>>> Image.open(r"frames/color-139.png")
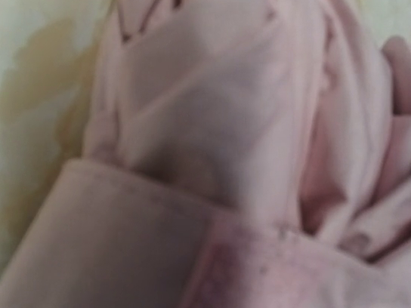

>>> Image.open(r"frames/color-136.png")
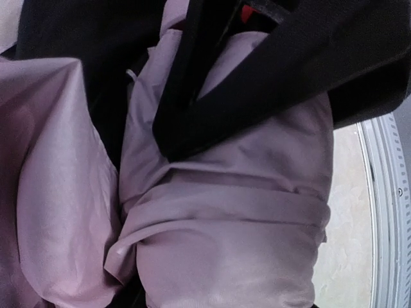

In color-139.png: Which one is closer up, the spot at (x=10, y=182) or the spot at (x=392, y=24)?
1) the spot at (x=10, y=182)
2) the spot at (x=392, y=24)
1) the spot at (x=10, y=182)
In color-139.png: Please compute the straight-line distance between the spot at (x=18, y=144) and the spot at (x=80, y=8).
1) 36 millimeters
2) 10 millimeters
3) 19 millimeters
1) 36 millimeters
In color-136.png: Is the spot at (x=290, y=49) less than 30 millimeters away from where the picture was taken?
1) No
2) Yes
1) No
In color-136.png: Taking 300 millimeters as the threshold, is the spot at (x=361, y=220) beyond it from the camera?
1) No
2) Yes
1) No
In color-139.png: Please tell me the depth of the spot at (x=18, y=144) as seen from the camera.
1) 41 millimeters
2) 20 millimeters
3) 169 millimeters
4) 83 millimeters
4) 83 millimeters
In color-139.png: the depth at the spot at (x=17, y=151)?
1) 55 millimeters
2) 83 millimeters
2) 83 millimeters
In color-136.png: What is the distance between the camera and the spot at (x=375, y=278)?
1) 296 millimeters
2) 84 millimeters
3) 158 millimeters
3) 158 millimeters
